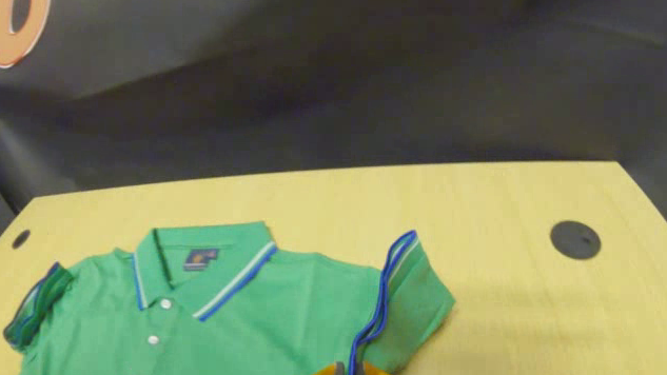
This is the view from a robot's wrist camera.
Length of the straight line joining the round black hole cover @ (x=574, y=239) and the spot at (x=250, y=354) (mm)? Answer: 300 mm
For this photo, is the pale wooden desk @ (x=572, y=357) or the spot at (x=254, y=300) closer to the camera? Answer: the pale wooden desk @ (x=572, y=357)
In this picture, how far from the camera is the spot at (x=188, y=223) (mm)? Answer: 368 mm
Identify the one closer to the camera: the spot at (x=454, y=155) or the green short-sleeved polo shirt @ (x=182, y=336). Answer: the green short-sleeved polo shirt @ (x=182, y=336)
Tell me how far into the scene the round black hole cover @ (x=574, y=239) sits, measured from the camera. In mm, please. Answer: 252 mm
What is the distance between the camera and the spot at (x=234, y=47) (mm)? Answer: 355 mm
